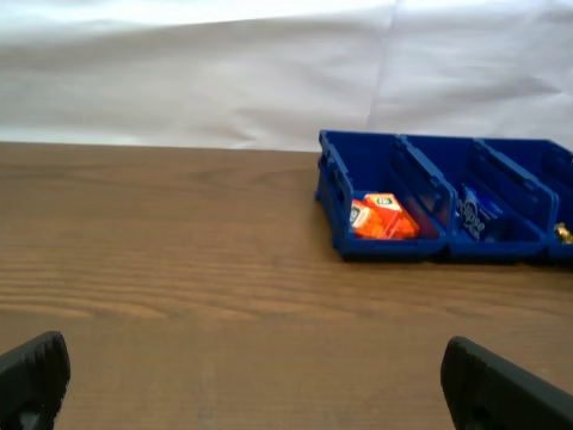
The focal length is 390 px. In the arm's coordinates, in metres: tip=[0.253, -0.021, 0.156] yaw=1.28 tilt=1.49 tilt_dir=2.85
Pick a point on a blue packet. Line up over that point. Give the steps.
Blue packet: at (482, 215)
Going straight down, the gripper lands: below the image
Offset right in the image: about 0.235 m
Offset up in the image: about 0.294 m
Image right, in the arm's axes = (cos(yaw), sin(yaw)) = (cos(1.28), sin(1.28)) = (0.287, 0.958)
Image up, in the arm's axes = (-sin(yaw), cos(yaw)) = (-0.958, 0.287)
Move = offset right * image right + offset up * image up = 0.235 * (0.287, 0.958) + 0.294 * (-0.958, 0.287) = (-0.214, 0.310) m
New position = tip + move = (0.253, -0.021) + (-0.214, 0.310) = (0.039, 0.289) m
Length of the move = sqrt((-0.214)^2 + 0.310^2) = 0.377 m
Lined up before the move (within 0.02 m)? 0.377 >= 0.02, so no
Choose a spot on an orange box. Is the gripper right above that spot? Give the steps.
Orange box: at (383, 202)
Going straight down, the gripper lands: below the image
Offset right in the image: about 0.131 m
Offset up in the image: about 0.296 m
Image right, in the arm's axes = (cos(yaw), sin(yaw)) = (cos(1.28), sin(1.28)) = (0.287, 0.958)
Image up, in the arm's axes = (-sin(yaw), cos(yaw)) = (-0.958, 0.287)
Move = offset right * image right + offset up * image up = 0.131 * (0.287, 0.958) + 0.296 * (-0.958, 0.287) = (-0.246, 0.210) m
New position = tip + move = (0.253, -0.021) + (-0.246, 0.210) = (0.007, 0.189) m
Length of the move = sqrt((-0.246)^2 + 0.210^2) = 0.323 m
Lined up (within 0.02 m)? 0.323 >= 0.02, so no
